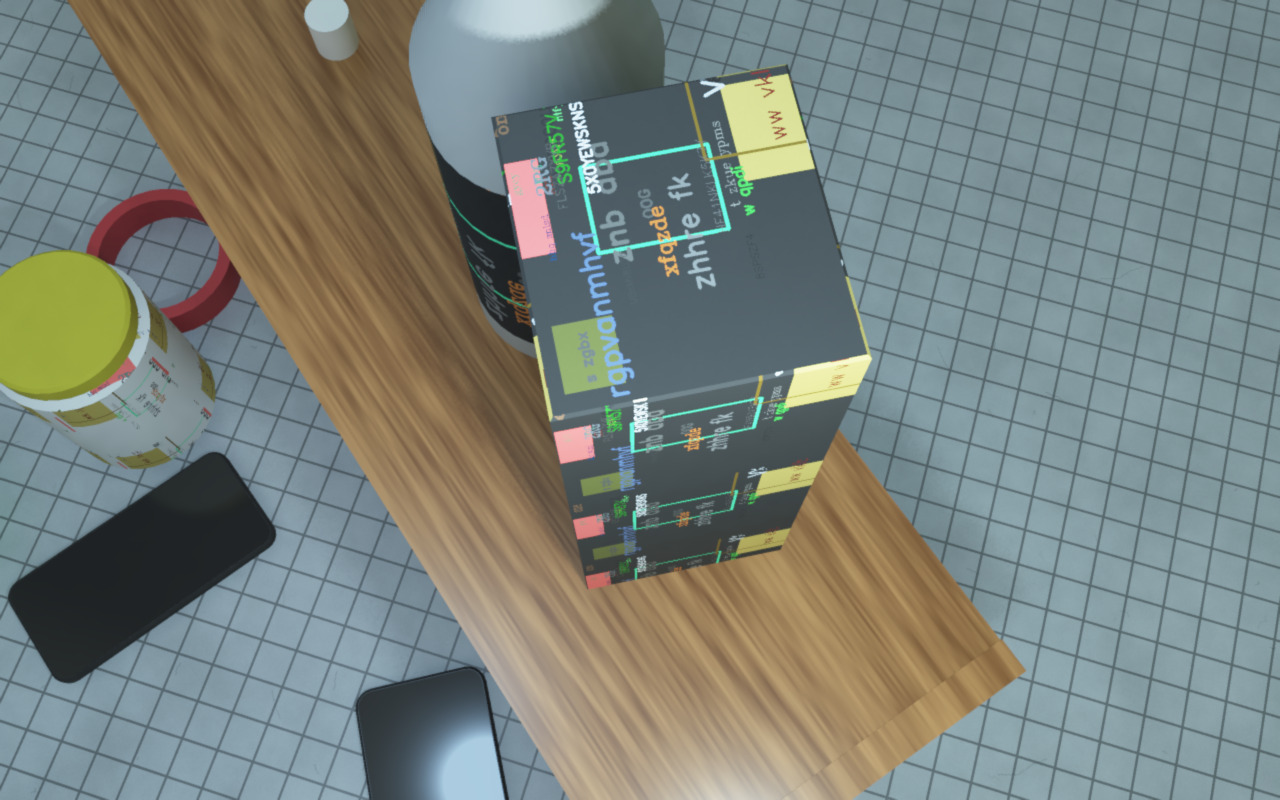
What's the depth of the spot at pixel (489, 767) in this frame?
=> About 709 mm
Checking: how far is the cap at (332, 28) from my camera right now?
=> About 492 mm
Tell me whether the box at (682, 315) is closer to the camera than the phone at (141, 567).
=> Yes
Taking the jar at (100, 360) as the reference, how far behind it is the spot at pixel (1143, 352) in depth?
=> About 146 mm
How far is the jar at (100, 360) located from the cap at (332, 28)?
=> About 258 mm
